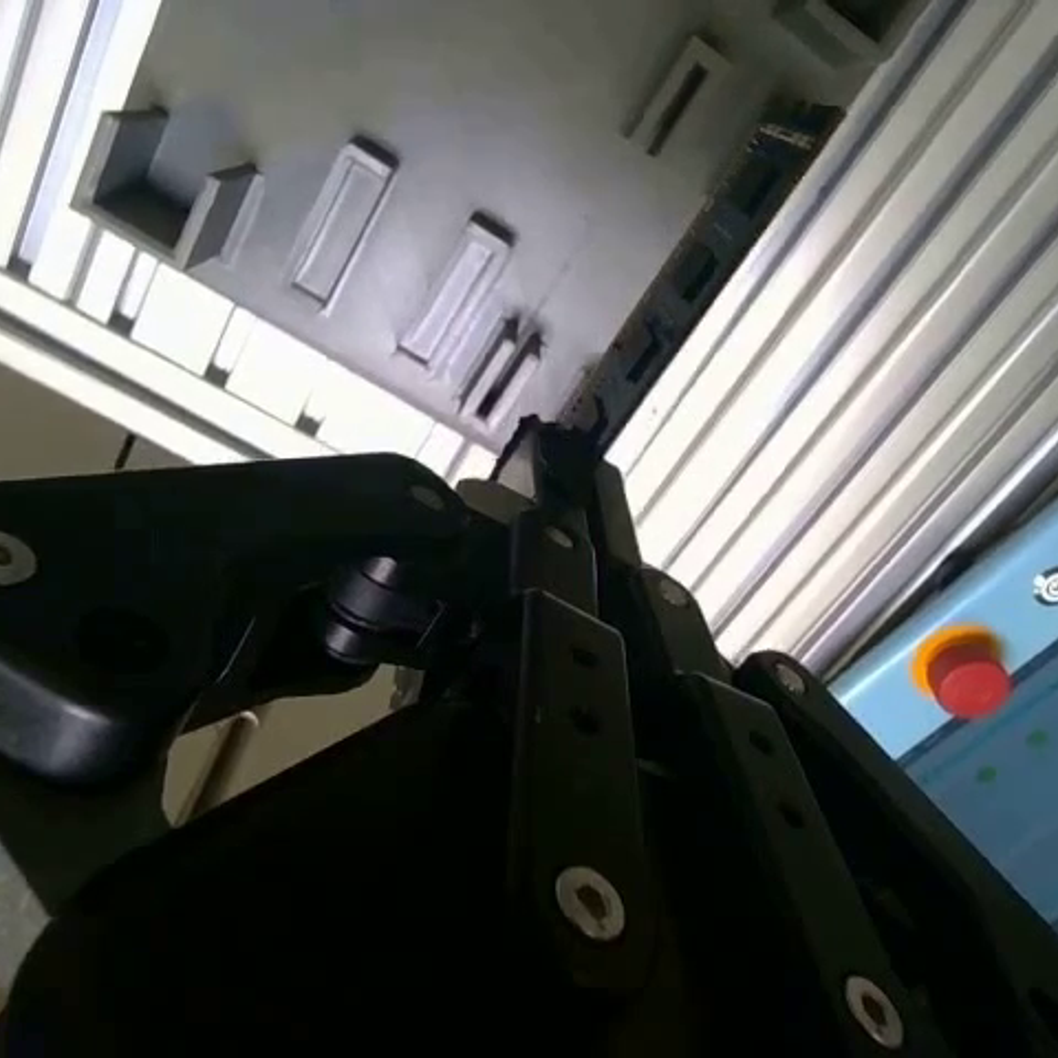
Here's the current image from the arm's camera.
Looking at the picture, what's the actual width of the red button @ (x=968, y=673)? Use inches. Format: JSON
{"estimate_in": 1.0}
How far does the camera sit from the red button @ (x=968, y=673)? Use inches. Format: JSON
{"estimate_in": 13.4}
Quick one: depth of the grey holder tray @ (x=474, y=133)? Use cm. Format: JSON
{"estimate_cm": 29.4}
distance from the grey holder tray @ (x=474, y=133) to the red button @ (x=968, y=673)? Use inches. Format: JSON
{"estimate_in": 10.8}
